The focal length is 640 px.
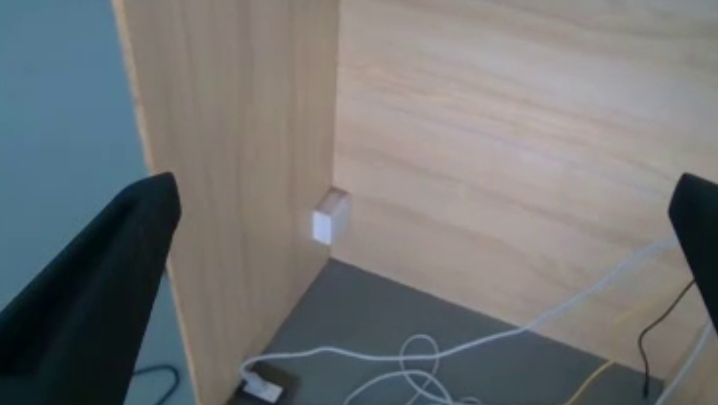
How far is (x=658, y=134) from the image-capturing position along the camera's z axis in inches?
36.99

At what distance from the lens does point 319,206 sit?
48.32 inches

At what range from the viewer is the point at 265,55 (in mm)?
869

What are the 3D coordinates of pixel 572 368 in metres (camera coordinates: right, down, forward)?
(0.405, 0.316, 1.208)

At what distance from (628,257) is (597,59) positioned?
14.26 inches

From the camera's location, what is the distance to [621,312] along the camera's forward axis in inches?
45.39

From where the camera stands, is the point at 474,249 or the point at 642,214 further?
the point at 474,249

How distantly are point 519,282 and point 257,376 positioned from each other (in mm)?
520

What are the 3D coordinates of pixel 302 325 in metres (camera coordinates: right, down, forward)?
(-0.112, 0.244, 1.279)

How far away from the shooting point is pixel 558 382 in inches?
46.85

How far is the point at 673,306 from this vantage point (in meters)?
1.080

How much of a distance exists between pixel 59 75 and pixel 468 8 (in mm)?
1398

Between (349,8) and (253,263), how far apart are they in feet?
1.420

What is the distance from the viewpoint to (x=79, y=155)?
1.694 metres

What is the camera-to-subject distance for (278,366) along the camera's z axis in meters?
1.221

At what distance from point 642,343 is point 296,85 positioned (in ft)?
2.555

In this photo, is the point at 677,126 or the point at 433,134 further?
the point at 433,134

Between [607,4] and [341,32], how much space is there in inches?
15.93

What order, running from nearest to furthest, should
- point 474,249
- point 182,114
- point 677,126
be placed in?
point 182,114 < point 677,126 < point 474,249

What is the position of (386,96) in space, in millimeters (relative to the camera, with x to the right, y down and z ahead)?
(46, -177, 1089)

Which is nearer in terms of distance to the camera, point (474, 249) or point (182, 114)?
point (182, 114)

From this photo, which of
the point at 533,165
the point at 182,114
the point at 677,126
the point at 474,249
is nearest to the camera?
the point at 182,114

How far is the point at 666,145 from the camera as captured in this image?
94.5cm
